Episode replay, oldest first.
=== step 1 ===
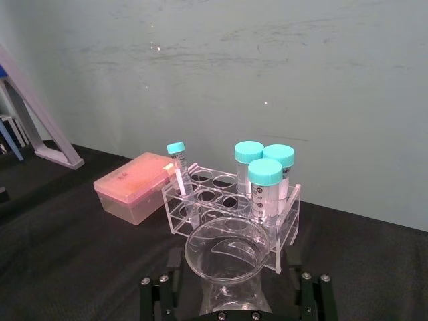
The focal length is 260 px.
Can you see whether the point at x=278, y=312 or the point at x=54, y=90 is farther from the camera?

The point at x=54, y=90.

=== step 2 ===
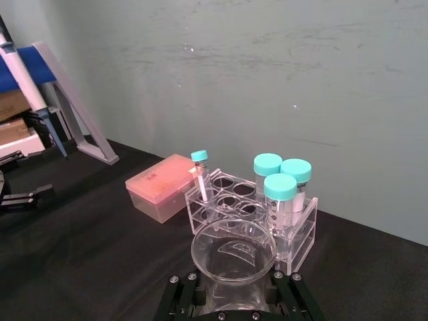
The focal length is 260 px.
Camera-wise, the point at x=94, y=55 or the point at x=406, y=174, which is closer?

The point at x=406, y=174.

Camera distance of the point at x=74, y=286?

343 mm.

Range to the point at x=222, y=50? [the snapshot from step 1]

647 mm.

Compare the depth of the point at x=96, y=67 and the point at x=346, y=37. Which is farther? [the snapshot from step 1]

The point at x=96, y=67.

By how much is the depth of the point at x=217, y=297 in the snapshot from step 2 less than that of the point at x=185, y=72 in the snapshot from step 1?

604 mm.

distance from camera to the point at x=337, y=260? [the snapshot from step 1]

303 mm.

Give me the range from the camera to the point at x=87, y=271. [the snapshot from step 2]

358 mm.

